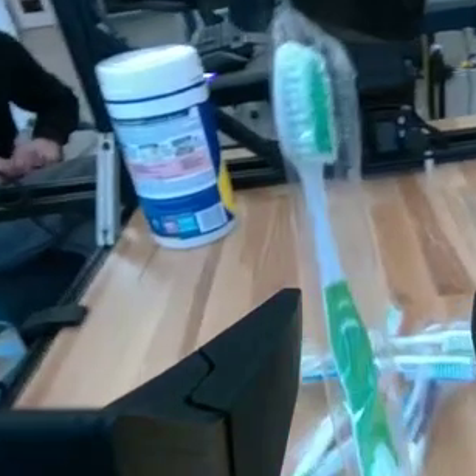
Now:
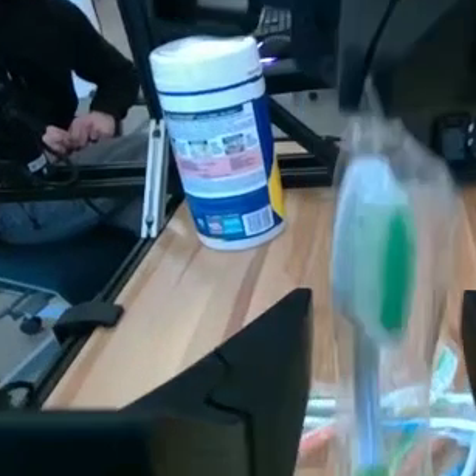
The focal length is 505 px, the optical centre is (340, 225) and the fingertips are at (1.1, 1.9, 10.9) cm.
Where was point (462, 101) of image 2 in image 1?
[357, 29]
